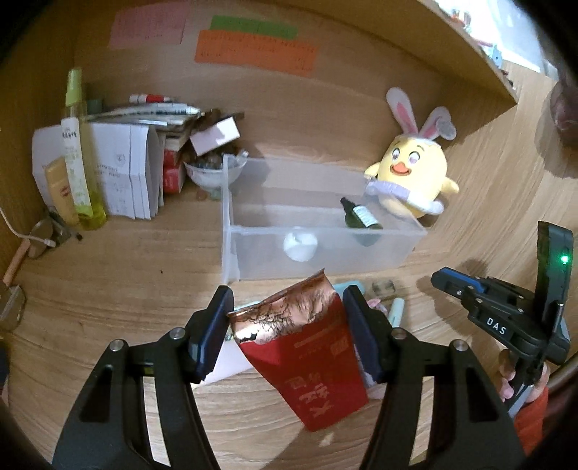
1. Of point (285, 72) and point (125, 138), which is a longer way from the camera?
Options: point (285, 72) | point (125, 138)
point (285, 72)
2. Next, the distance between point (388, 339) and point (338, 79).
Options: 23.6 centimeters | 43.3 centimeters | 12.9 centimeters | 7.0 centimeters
43.3 centimeters
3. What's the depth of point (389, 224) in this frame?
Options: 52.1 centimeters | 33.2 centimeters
33.2 centimeters
